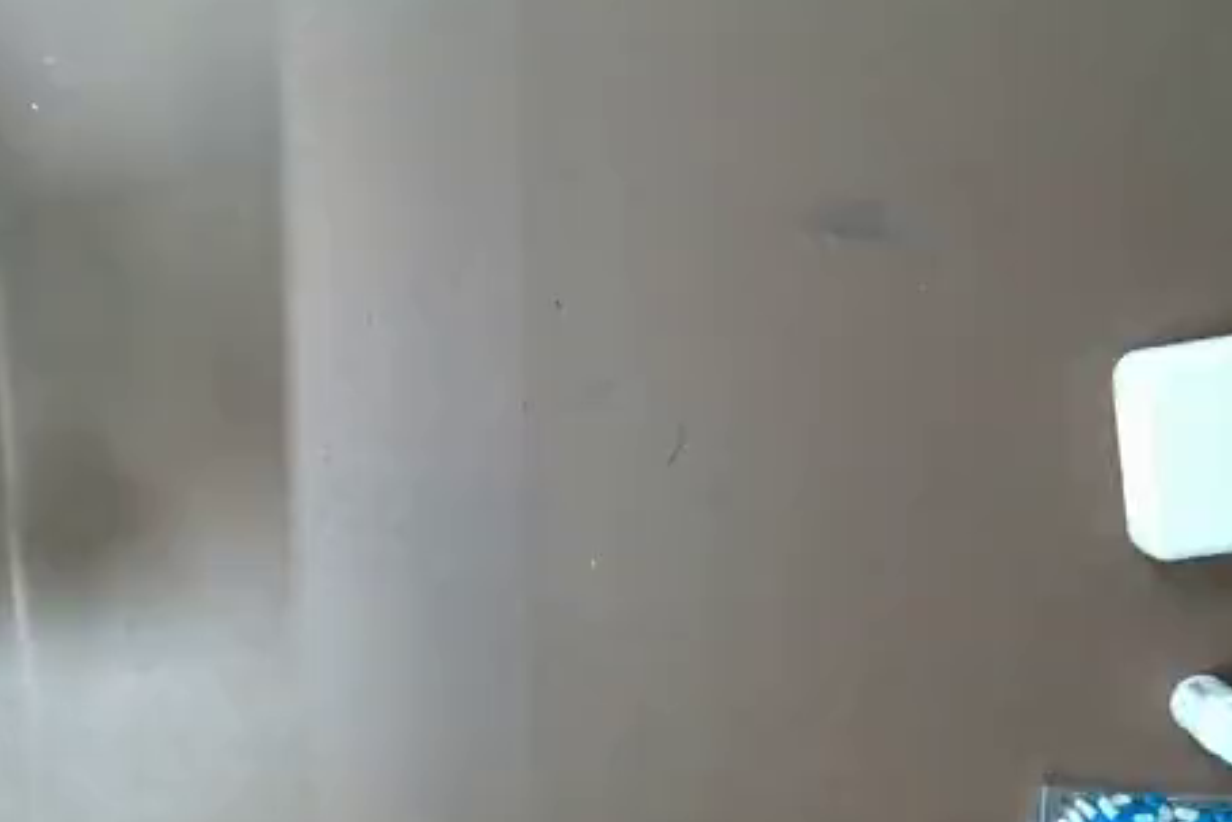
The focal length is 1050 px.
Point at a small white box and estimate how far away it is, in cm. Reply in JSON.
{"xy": [1200, 446], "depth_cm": 51.7}
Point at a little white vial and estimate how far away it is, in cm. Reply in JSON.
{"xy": [1225, 720], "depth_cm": 52.6}
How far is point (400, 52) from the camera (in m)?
0.542
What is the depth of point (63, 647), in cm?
59.9
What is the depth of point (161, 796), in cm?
60.9
